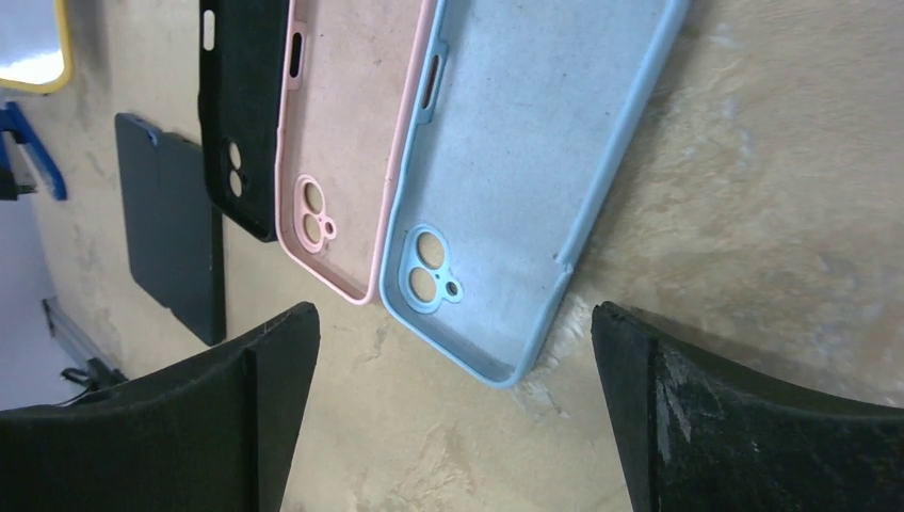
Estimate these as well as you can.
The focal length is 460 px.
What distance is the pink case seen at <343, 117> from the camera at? about 20.4 cm
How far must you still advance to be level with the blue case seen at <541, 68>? about 5.7 cm
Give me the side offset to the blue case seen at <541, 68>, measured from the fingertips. right 2.7 cm
